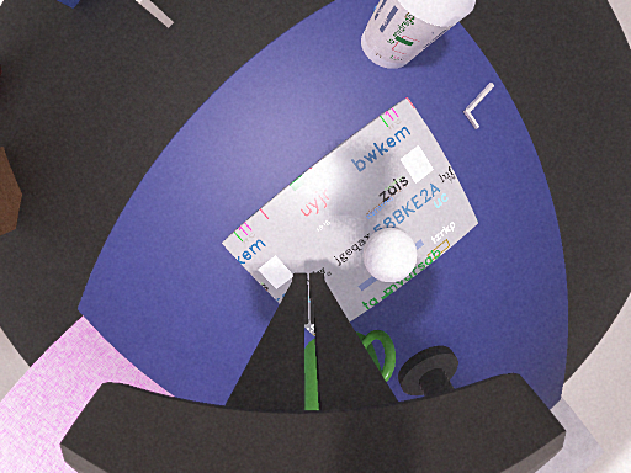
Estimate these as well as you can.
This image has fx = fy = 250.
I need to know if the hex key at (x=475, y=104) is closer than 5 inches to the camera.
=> No.
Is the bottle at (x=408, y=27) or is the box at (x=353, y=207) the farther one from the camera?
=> The box.
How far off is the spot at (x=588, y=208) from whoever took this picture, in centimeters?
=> Approximately 102.6 centimeters.
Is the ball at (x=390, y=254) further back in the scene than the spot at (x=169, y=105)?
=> No.
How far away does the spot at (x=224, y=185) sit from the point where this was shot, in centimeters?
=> Approximately 21.4 centimeters.
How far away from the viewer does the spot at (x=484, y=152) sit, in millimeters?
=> Approximately 212 millimeters.
